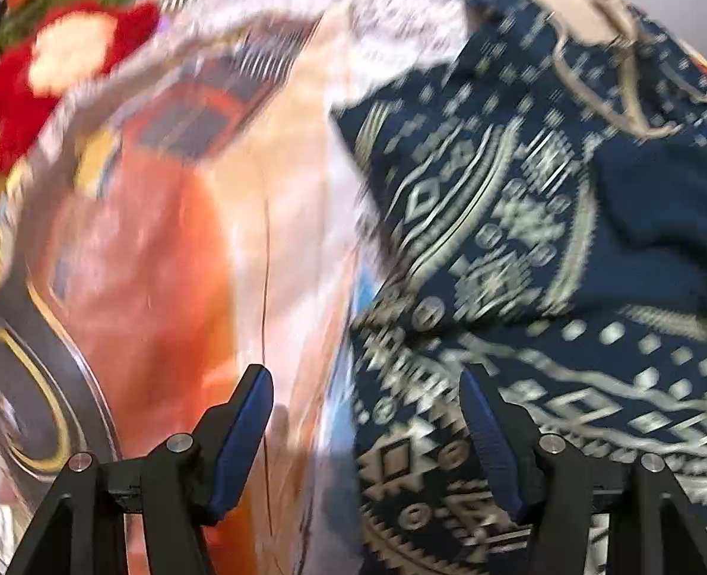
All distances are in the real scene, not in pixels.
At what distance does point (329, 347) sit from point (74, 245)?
0.457 feet

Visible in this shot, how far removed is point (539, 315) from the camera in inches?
6.18

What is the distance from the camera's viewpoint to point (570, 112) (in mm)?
209

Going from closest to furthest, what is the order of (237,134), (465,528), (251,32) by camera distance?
1. (465,528)
2. (237,134)
3. (251,32)

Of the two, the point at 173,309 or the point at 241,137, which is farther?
the point at 241,137

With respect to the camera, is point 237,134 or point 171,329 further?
point 237,134

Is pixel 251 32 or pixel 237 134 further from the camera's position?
pixel 251 32

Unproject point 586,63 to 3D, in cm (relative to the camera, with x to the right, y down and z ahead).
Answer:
(19.0, -18.4, 21.2)

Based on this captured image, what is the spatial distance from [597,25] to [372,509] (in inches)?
16.13

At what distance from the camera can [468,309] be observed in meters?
0.16

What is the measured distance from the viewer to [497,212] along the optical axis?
0.19 metres

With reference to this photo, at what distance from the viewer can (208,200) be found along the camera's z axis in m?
0.17

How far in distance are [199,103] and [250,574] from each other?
262 millimetres

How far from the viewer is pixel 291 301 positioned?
0.618 feet

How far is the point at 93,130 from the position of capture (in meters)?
0.16

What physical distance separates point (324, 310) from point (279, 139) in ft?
0.35

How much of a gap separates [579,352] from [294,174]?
177 millimetres

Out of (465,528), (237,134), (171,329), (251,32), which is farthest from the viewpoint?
(251,32)

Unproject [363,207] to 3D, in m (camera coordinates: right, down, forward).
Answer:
(0.006, -0.049, 0.218)

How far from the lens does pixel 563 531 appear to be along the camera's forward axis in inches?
1.84

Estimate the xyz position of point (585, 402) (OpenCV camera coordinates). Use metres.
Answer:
(0.096, 0.049, 0.124)

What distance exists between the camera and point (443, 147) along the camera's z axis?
0.21 meters

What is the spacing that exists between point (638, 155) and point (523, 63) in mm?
109
